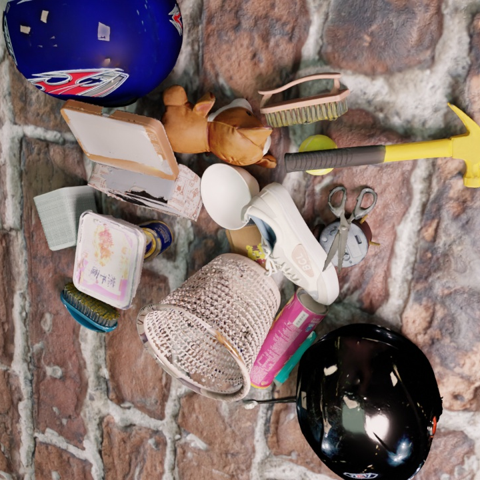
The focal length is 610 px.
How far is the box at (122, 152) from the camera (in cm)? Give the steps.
Edge pixels: (65, 102), (196, 220)
True size parallel to the image plane ≈ 29.6 cm
Apparent size = √((196 − 65)² + (220 − 102)²) = 176 px
Depth = focal length × true size / apparent size = 610 × 29.6 / 176 = 102.6 cm
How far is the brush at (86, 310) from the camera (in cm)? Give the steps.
Edge pixels: (60, 294), (116, 327)
True size parallel to the image plane ≈ 14.0 cm
Apparent size = √((116 − 60)² + (327 − 294)²) = 65 px
Depth = focal length × true size / apparent size = 610 × 14.0 / 65 = 131.4 cm
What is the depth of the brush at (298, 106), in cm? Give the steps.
Edge pixels: (260, 105), (349, 92)
True size parallel to the image plane ≈ 14.4 cm
Apparent size = √((349 − 260)² + (105 − 92)²) = 90 px
Depth = focal length × true size / apparent size = 610 × 14.4 / 90 = 97.6 cm
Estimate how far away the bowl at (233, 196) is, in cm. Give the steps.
Edge pixels: (230, 165), (230, 230)
True size parallel to the image plane ≈ 11.3 cm
Apparent size = 230 − 165 = 65 px
Depth = focal length × true size / apparent size = 610 × 11.3 / 65 = 106.0 cm
